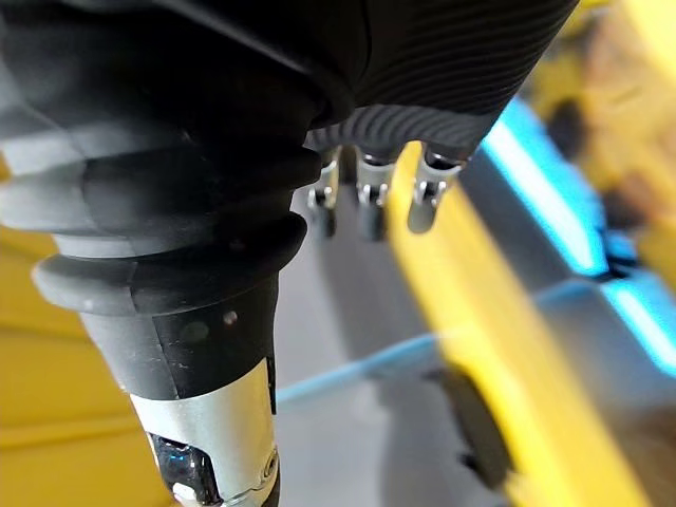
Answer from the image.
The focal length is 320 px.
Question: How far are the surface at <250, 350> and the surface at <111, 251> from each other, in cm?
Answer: 3.4

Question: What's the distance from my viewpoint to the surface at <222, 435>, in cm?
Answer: 7.7

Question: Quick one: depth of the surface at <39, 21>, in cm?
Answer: 3.8

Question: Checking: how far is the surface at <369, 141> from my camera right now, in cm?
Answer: 10.0

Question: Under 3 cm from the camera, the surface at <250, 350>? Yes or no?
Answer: No

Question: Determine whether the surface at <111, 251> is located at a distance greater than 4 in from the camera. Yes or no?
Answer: No

